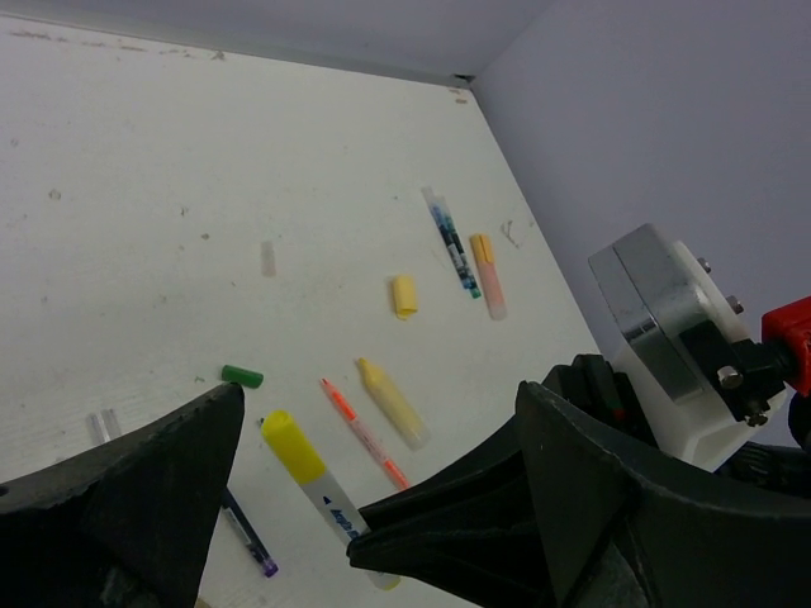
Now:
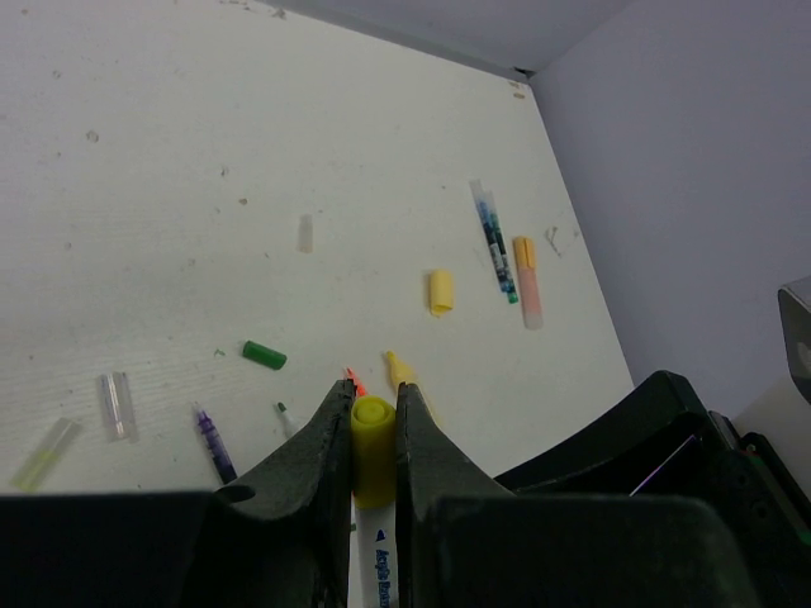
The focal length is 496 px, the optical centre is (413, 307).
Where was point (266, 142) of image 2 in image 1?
[220, 178]
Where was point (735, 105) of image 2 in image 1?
[659, 87]
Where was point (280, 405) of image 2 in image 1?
[262, 421]
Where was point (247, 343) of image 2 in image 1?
[224, 367]
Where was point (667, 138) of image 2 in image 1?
[603, 124]
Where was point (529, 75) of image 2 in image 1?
[469, 80]
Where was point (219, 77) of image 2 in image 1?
[168, 124]
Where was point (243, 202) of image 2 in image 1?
[205, 237]
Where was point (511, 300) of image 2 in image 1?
[474, 295]
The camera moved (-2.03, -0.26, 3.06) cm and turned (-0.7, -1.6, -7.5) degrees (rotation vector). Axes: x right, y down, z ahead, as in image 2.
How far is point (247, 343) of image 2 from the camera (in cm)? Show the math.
Match in image 1: (224, 367)
Lens distortion: small
Corrected for the turn = (224, 367) rotated by (0.7, 1.6, 7.5) degrees = (234, 336)
Disparity in x = 234 - 247 = -13 px
Pixels from centre = 234 - 413 = -179 px
Depth = (focal length · move right - pixels from centre · move ahead) / disparity = (496 · (-2.03) - (-179) · 3.06) / (-13) = (-1006.88 - (-547.74)) / (-13) = -459.14 / (-13) = 35.3 cm
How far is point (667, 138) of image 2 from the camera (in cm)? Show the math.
Match in image 1: (603, 124)
Lens distortion: small
Corrected for the turn = (603, 124) rotated by (0.7, 1.6, 7.5) degrees = (643, 143)
Disparity in x = 643 - 667 = -24 px
Pixels from centre = 643 - 413 = 230 px
Depth = (focal length · move right - pixels from centre · move ahead) / disparity = (496 · (-2.03) - 230 · 3.06) / (-24) = (-1006.88 - 703.8) / (-24) = -1710.68 / (-24) = 71.3 cm
